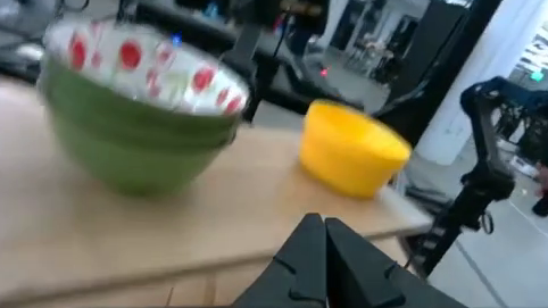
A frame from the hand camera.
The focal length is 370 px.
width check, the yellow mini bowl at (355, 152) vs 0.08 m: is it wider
yes
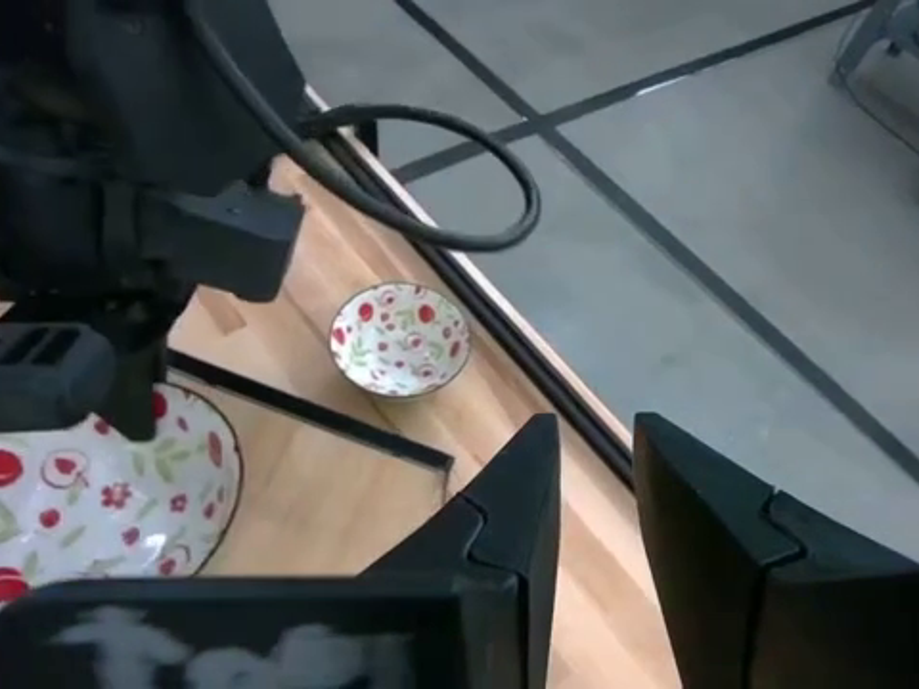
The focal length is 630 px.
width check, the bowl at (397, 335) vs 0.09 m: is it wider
yes
